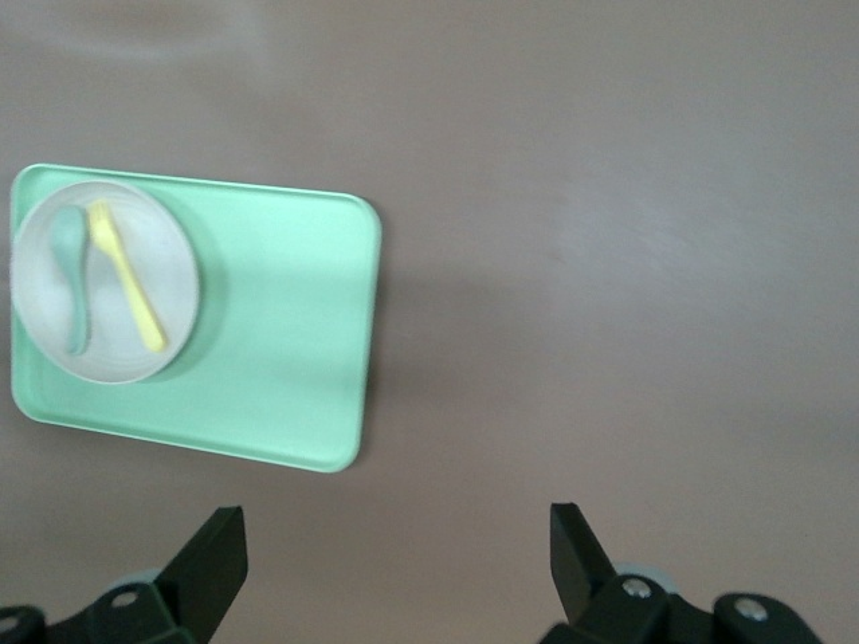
> Compared to 100 mm, is the plate near (47, 262) wider?
yes
> At what distance from the camera does the plate near (47, 262) appear? Answer in a sentence.
The plate near (47, 262) is at a depth of 512 mm.
> how far away is the plate near (47, 262) from the whole tray near (269, 349)
Answer in a sentence.
Going straight from the whole tray near (269, 349) to the plate near (47, 262) covers 240 mm.
> Let me know the depth of the whole tray near (269, 349). Answer in a sentence.
From the viewpoint of this photo, the whole tray near (269, 349) is 505 mm away.
